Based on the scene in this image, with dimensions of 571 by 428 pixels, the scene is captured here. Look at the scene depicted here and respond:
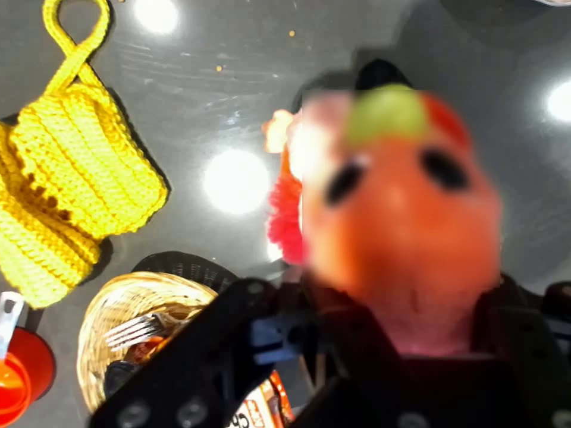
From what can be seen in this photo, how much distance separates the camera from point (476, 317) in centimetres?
12.0

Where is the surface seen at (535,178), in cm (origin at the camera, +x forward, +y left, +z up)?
(44.8, -26.3, 3.7)

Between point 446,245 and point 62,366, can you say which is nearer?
point 446,245

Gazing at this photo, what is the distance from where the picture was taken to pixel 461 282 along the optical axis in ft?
0.386

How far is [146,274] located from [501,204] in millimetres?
365

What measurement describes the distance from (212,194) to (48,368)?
0.263 m

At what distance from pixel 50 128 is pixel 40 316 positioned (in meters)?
0.215

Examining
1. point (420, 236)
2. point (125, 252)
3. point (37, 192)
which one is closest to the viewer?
point (420, 236)

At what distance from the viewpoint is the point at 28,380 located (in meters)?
0.453

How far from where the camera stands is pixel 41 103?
0.409 meters

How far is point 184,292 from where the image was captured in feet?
1.373

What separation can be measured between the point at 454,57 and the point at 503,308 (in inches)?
15.36

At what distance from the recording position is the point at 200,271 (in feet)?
1.555

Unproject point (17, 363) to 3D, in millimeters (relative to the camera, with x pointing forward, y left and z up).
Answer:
(452, 269, -151)

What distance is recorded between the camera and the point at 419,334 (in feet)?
0.379

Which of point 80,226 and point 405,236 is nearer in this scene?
point 405,236

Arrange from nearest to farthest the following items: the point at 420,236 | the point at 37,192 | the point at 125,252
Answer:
the point at 420,236, the point at 37,192, the point at 125,252

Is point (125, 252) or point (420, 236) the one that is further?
point (125, 252)

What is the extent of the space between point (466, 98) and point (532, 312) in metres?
0.387

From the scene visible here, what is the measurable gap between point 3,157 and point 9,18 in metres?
0.148

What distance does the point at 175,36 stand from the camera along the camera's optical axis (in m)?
0.436

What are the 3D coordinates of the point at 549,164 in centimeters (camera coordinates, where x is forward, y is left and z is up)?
(44.6, -27.7, 5.2)

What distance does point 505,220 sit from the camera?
1.491ft
